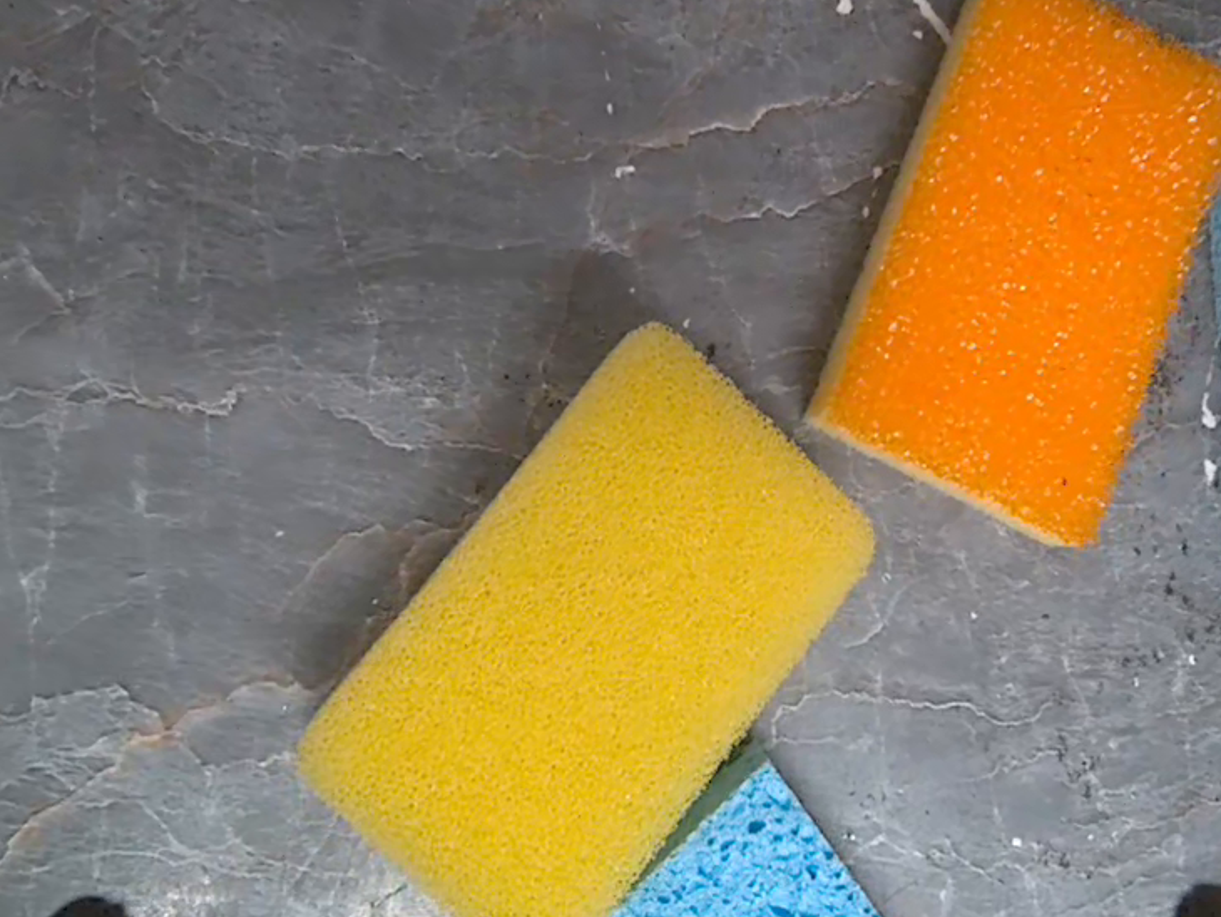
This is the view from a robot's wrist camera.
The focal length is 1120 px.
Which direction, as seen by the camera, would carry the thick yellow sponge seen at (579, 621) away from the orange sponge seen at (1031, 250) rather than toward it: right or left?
Left
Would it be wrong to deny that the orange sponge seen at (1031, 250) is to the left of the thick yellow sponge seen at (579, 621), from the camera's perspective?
No
